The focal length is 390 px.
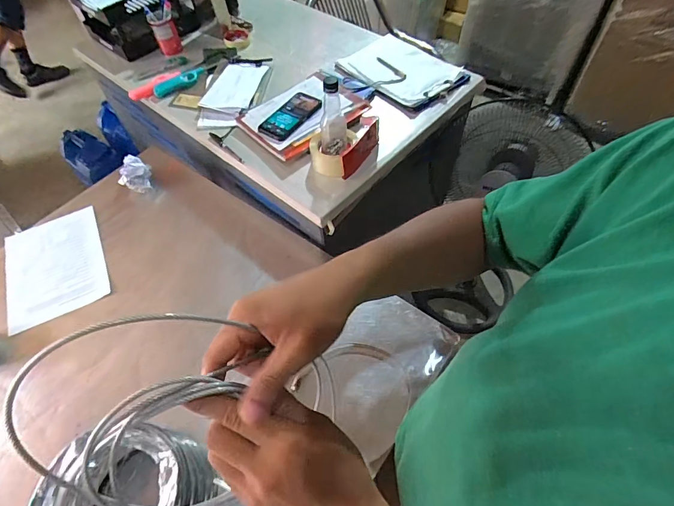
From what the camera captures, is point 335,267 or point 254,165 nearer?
point 335,267

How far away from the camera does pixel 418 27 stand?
2400mm

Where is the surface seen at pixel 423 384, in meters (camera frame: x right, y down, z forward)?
(0.158, 0.240, 0.713)

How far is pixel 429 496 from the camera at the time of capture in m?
0.45

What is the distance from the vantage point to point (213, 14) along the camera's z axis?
121.3 centimetres

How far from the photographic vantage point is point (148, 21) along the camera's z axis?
1.12 meters

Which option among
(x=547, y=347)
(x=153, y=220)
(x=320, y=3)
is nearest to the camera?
(x=547, y=347)

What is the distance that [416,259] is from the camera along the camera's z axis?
387mm

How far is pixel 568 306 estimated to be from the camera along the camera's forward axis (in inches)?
10.76

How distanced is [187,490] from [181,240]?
0.59 meters

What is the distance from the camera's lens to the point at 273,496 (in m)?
0.27

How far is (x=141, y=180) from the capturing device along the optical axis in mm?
1014

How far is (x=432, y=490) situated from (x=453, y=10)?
8.848 ft

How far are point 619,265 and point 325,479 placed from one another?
244 millimetres

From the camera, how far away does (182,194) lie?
3.502ft

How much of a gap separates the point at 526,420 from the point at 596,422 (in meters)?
0.06

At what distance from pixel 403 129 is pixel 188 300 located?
2.172ft

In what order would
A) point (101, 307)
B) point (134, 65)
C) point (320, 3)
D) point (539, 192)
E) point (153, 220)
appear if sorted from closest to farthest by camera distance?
point (539, 192), point (101, 307), point (153, 220), point (134, 65), point (320, 3)

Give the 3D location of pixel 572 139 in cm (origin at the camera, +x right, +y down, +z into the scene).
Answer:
(112.2, -54.1, 186.1)

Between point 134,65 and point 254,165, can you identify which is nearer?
point 254,165

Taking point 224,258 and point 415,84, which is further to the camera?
point 415,84

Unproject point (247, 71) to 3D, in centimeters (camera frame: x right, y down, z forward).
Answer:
(-25.0, -50.6, 108.9)

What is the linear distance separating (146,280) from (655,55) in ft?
6.68
